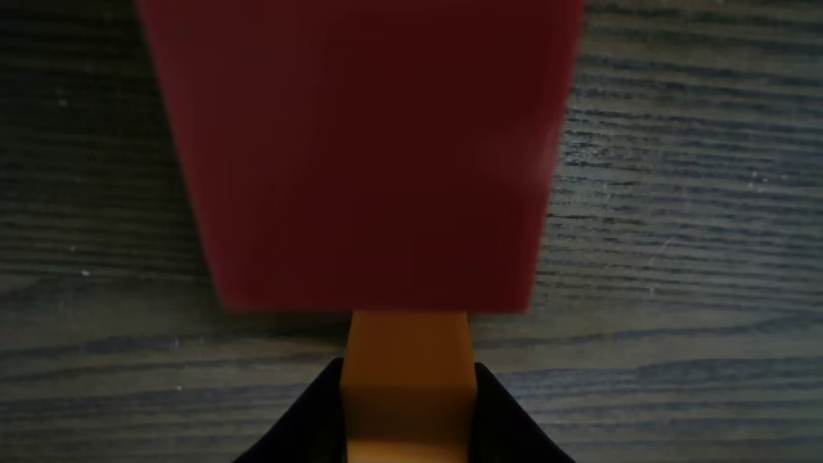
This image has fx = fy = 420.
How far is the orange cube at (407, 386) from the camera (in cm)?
7.7
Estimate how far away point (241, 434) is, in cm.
12.6
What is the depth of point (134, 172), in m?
0.09
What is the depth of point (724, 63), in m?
0.07
